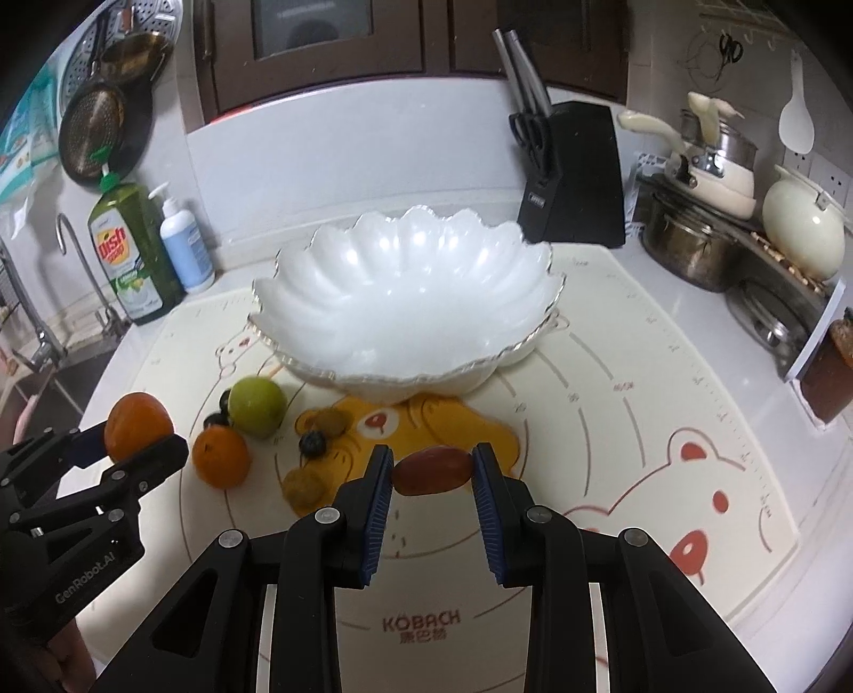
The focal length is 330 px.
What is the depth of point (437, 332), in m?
0.31
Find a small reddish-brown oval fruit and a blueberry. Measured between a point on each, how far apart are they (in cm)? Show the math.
Small reddish-brown oval fruit: at (442, 467), depth ≈ 11.2 cm
Blueberry: at (312, 443), depth ≈ 22.3 cm
Difference across the image ≈ 9.2 cm
Depth difference = 22.3 - 11.2 = 11.1 cm
Total distance = sqrt(difference across the image^2 + depth difference^2) = sqrt(9.2^2 + 11.1^2) = 14.4 cm
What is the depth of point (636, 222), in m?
0.48
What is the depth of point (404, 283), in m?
0.37
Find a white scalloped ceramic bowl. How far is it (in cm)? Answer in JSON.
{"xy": [386, 311], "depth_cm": 33.5}
